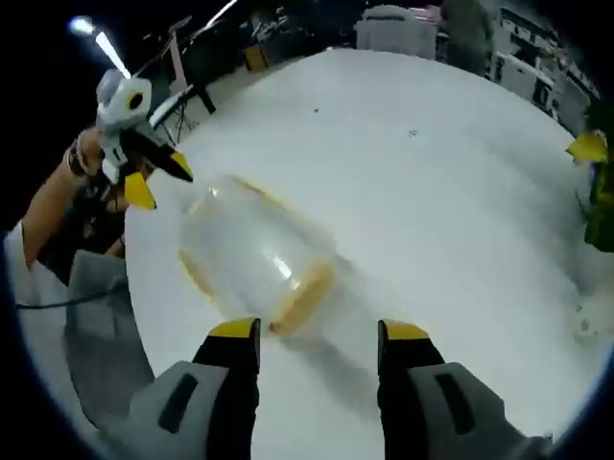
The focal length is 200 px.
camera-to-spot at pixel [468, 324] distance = 0.145 meters
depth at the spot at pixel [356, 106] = 0.365 meters
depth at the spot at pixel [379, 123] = 0.320 meters
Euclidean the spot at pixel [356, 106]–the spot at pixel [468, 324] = 0.426 meters
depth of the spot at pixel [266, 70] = 3.391 meters
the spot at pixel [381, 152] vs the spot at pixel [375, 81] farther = the spot at pixel [375, 81]
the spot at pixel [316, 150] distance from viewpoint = 0.319 meters
